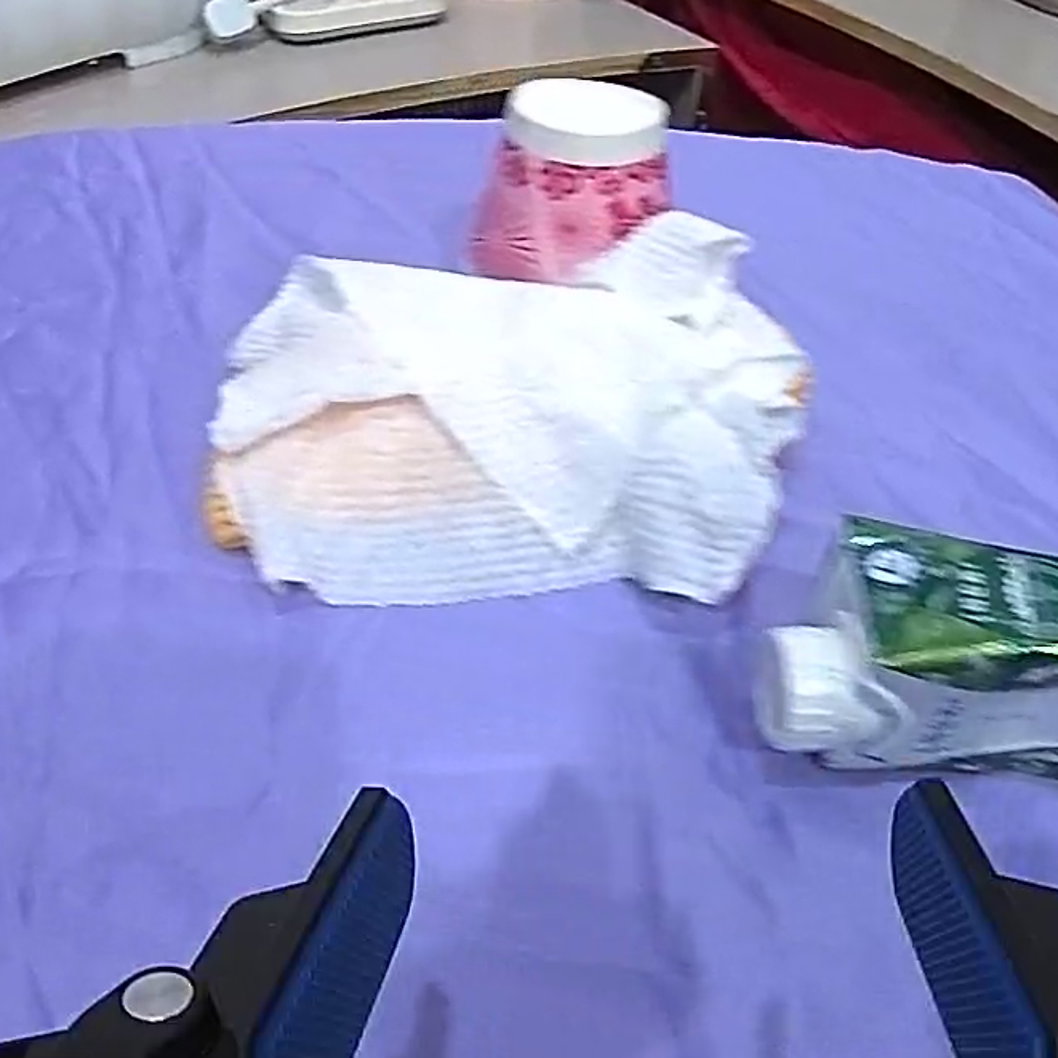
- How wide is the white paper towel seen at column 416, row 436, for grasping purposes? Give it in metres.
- About 0.089 metres across.
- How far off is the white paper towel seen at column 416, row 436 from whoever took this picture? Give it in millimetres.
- Somewhere near 258 millimetres.
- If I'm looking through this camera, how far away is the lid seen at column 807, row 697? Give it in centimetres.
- I'd estimate 20.7 centimetres.
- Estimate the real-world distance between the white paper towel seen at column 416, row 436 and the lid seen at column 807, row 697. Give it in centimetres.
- 12.5 centimetres
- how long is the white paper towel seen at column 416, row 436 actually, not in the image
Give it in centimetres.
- I'd put the white paper towel seen at column 416, row 436 at 15.9 centimetres.
